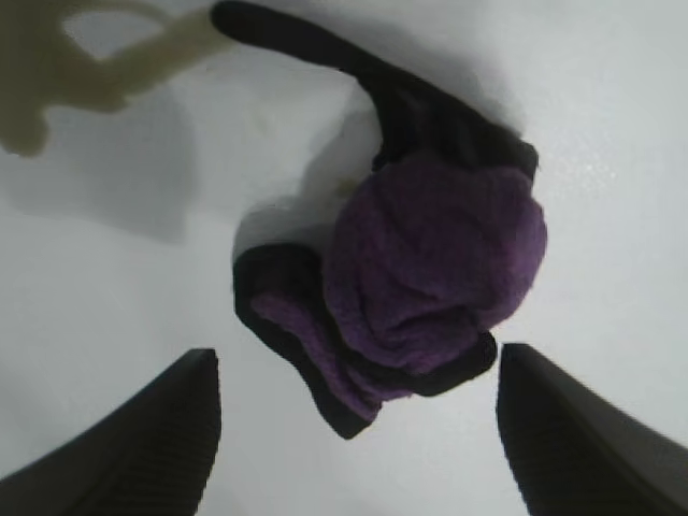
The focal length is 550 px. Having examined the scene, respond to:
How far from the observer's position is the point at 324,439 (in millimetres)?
228

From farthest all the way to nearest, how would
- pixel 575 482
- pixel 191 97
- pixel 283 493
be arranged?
pixel 283 493, pixel 191 97, pixel 575 482

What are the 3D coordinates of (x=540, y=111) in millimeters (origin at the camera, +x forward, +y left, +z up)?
(156, -55, 38)

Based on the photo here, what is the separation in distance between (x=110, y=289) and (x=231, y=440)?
3.25 inches

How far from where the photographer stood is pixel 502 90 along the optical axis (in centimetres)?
15.4

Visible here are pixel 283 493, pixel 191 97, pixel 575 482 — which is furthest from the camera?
pixel 283 493

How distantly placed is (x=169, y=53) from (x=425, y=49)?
6.9 cm

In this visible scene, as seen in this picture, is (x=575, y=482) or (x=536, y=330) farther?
(x=536, y=330)

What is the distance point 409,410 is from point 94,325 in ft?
0.400

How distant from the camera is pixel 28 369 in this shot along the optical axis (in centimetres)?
20.9

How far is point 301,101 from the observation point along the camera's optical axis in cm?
15.4

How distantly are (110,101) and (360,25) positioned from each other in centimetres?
7.3

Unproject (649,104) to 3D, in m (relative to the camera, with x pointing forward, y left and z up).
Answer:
(0.155, -0.085, 0.040)

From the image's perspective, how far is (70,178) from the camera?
169 mm

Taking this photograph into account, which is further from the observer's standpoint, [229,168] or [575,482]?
[229,168]

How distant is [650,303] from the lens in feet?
0.621

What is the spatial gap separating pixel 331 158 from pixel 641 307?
0.119 meters

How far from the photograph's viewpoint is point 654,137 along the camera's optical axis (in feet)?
0.525

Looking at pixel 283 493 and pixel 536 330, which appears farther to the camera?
pixel 283 493

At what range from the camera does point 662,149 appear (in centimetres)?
16.2

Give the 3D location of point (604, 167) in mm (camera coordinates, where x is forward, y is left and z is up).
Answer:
(165, -77, 24)

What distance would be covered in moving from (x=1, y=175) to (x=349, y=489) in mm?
185

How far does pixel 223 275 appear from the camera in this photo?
18.4 centimetres
